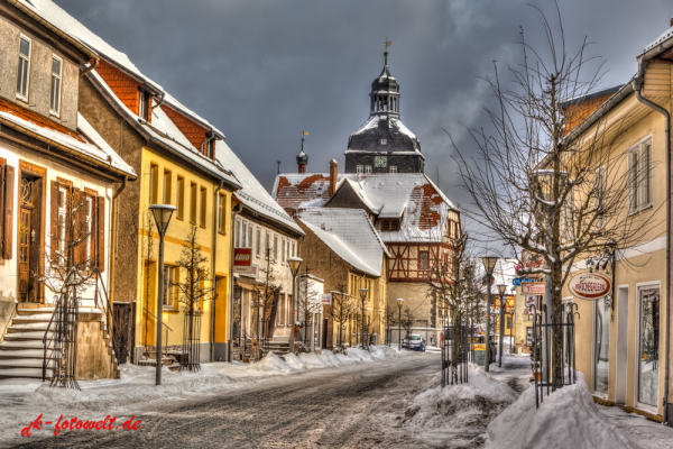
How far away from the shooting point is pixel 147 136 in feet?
81.6

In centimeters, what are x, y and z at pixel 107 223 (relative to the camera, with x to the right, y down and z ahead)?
(-602, -1, 2156)

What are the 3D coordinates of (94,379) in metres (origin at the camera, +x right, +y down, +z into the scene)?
(-5.25, 3.37, 17.83)

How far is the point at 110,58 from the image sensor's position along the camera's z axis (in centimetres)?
2598

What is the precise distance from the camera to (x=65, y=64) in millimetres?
20641

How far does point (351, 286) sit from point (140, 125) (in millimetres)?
38321

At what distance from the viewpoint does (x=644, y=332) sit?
1509 cm

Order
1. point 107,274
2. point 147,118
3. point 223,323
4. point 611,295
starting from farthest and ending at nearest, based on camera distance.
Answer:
point 223,323
point 147,118
point 107,274
point 611,295

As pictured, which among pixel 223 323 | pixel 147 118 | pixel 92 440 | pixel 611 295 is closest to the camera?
pixel 92 440

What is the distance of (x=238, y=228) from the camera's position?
35250mm

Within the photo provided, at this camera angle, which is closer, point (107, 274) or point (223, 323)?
point (107, 274)

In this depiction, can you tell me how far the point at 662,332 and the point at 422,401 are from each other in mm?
4389

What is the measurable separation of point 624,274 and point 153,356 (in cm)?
1545

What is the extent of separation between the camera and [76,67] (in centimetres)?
2128

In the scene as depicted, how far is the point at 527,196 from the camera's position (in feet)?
41.0

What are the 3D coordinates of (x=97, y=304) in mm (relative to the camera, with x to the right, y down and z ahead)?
(-5975, 2001, 20500)

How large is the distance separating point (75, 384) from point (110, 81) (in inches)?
541

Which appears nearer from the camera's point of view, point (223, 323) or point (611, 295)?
point (611, 295)

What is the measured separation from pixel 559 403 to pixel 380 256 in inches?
2434

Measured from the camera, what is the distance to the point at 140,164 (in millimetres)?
24953

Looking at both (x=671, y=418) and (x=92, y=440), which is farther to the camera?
(x=671, y=418)

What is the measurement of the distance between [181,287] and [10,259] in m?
11.1

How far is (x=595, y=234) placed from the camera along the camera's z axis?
461 inches
